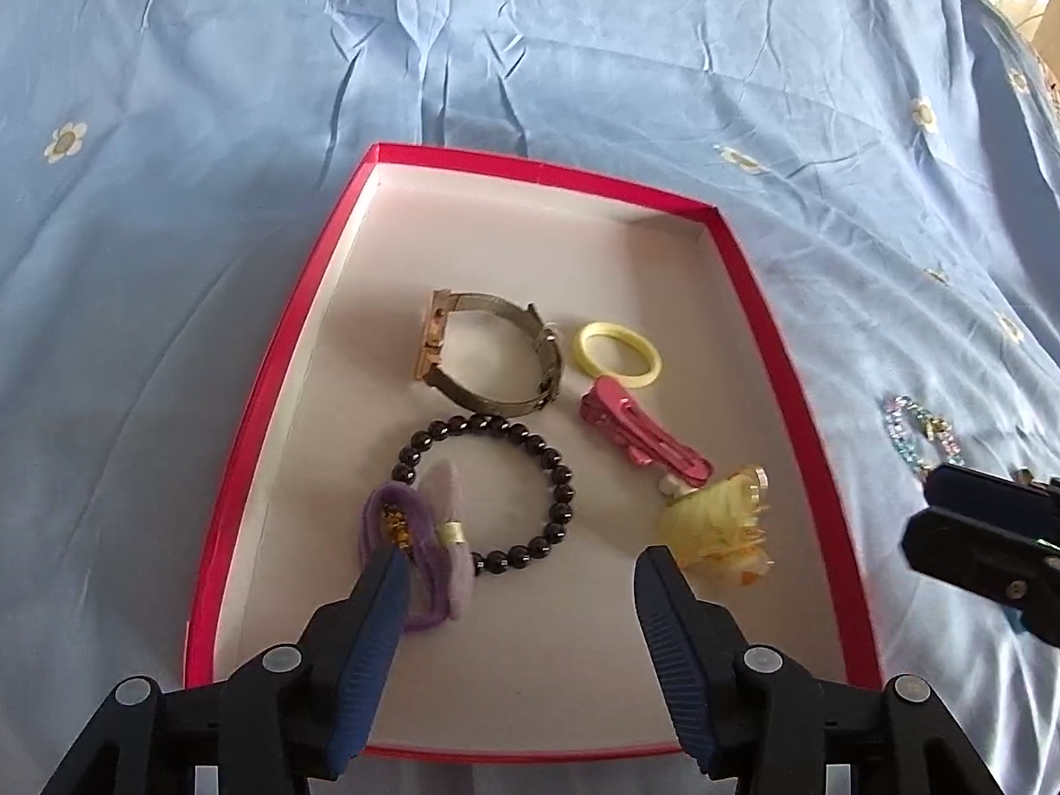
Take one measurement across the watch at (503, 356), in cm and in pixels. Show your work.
Physical size ≈ 5.8 cm
Opposite edges: (422, 341), (561, 368)
Apparent size = sqrt((561 - 422)^2 + (368 - 341)^2) = 142 px
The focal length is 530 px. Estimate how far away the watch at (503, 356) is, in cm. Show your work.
Distance = focal length * physical size / apparent size = 530 * 5.8 / 142 = 21.6 cm
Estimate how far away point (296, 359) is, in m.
0.189
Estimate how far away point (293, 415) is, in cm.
18.6
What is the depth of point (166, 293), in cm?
22.0
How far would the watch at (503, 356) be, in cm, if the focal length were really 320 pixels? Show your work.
Distance = focal length * physical size / apparent size = 320 * 5.8 / 142 = 13.1 cm
